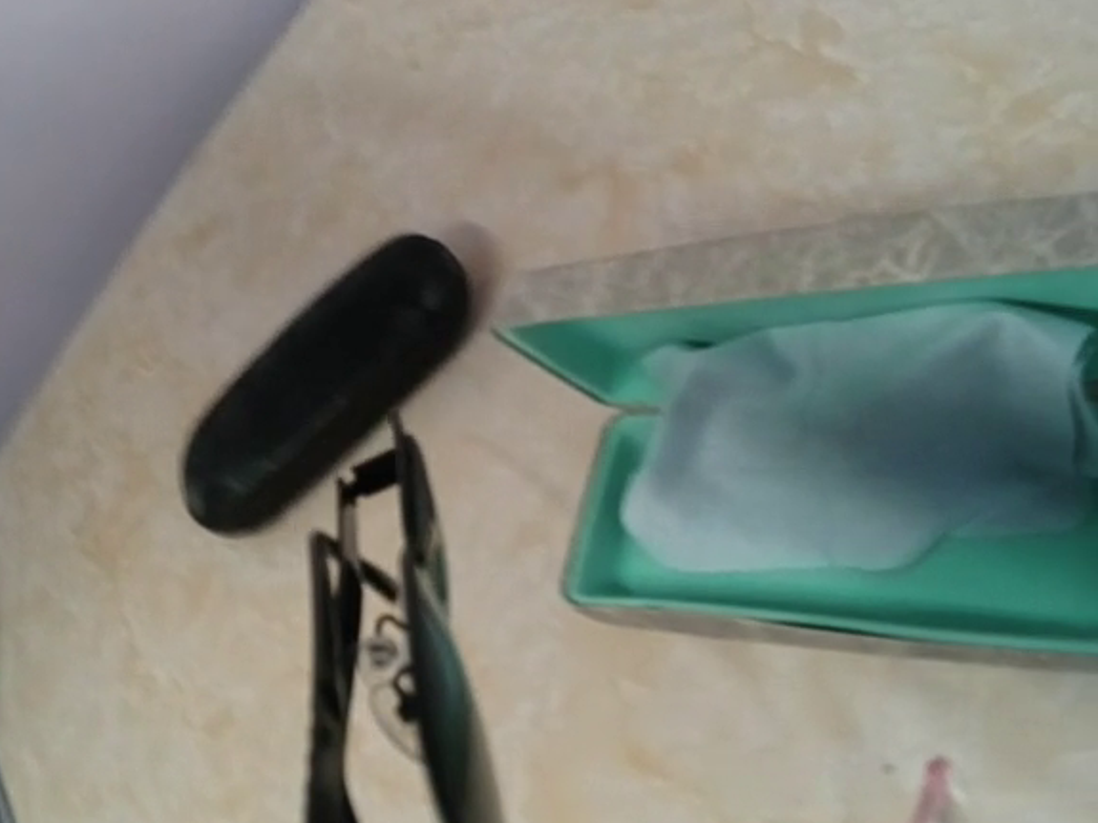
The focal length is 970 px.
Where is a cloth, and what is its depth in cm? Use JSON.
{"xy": [827, 443], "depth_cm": 24.3}
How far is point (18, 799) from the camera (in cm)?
46.2
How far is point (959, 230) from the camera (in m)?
0.181
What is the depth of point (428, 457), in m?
0.376
